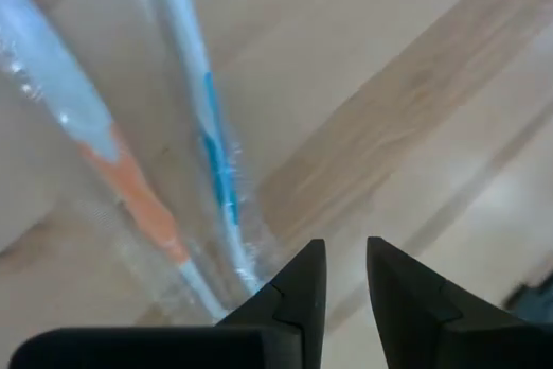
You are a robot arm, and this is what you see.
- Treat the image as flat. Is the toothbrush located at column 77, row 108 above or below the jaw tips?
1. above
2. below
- 1.
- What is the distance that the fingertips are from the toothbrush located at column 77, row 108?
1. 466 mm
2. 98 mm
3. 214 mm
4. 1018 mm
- 2.
